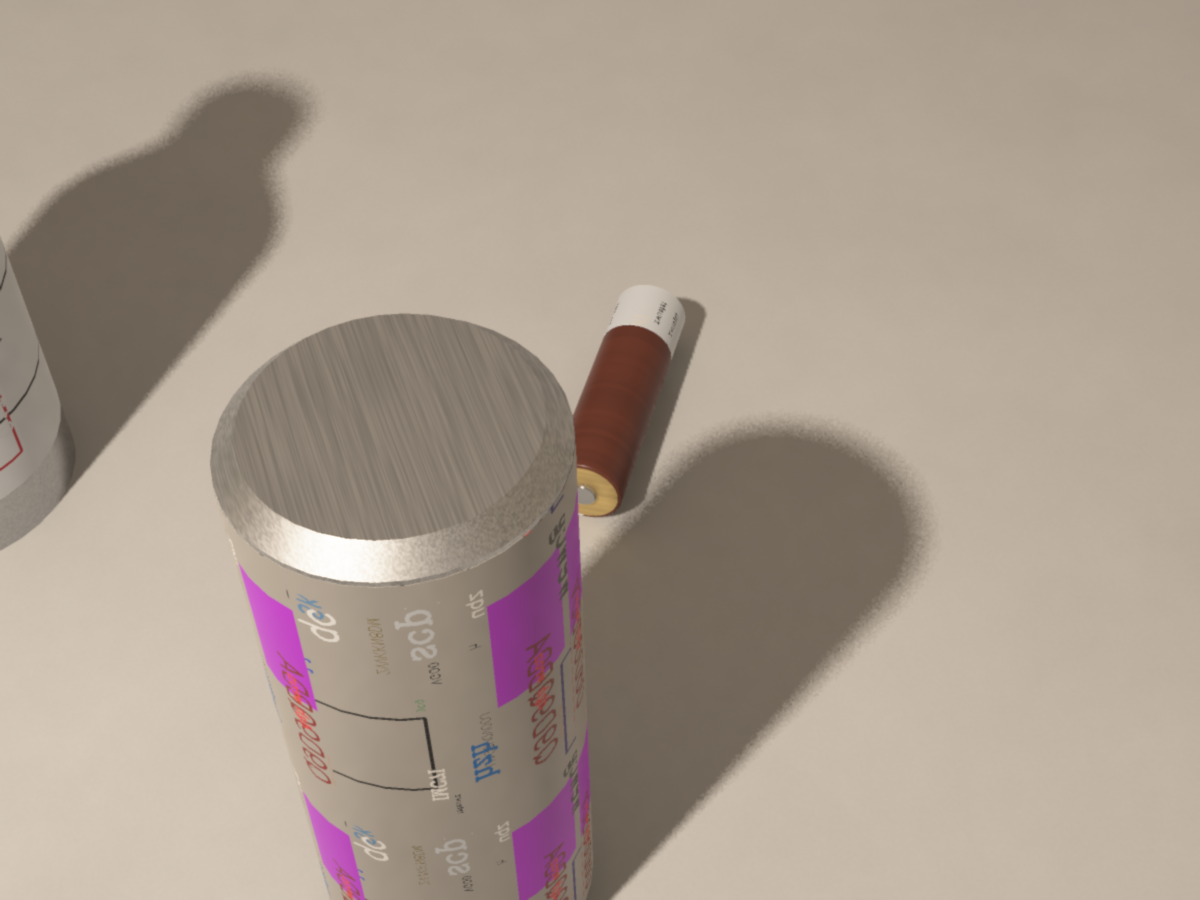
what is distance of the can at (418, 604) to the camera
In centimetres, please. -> 23.2 cm
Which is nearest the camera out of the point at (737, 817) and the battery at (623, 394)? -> the point at (737, 817)
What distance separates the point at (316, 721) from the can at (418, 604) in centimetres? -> 4.0 cm
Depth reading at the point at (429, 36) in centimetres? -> 54.3 cm
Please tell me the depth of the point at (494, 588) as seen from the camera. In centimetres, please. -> 23.7 cm
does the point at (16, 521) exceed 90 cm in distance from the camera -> no
